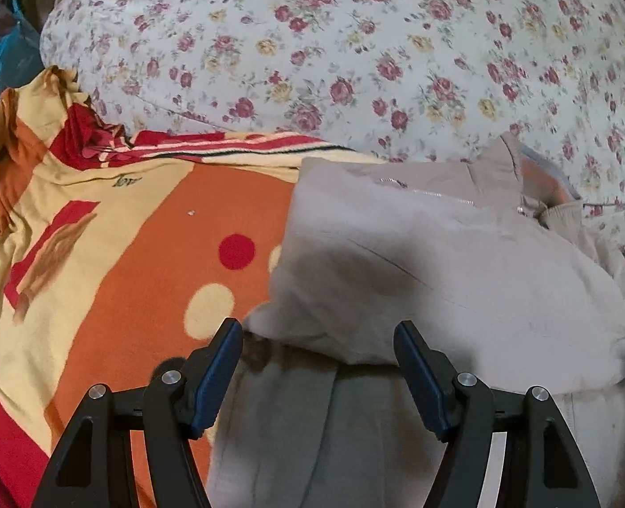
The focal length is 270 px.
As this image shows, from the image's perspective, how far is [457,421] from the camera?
0.058m

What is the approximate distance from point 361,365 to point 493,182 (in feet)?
0.776

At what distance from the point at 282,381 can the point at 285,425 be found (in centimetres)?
2.1

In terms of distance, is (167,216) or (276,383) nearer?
(276,383)

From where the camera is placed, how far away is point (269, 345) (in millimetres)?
128

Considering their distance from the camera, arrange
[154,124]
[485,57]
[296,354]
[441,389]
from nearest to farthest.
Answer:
[441,389]
[296,354]
[485,57]
[154,124]

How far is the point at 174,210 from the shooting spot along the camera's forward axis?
0.718 feet

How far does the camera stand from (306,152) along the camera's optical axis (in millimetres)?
277

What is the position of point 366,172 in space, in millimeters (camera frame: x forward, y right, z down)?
(251, 51, -78)

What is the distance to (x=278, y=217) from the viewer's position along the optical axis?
224 mm

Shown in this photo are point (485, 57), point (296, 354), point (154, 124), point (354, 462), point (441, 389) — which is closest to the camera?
point (441, 389)

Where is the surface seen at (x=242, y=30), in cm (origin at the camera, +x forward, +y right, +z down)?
(24.2, -8.6, -27.2)

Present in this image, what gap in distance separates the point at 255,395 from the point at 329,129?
0.867ft

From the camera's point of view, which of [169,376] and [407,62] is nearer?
[169,376]

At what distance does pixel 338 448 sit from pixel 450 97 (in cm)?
32.3

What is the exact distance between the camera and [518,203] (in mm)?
229

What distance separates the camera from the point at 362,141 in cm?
27.7

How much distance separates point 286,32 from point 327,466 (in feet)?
1.238

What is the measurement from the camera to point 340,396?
0.115 meters

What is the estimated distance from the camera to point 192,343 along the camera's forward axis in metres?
0.144

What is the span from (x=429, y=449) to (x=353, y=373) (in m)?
0.056

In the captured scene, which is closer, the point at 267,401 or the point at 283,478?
the point at 283,478

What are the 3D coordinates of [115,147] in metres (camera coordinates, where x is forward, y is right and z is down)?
(0.277, -0.265, -0.145)
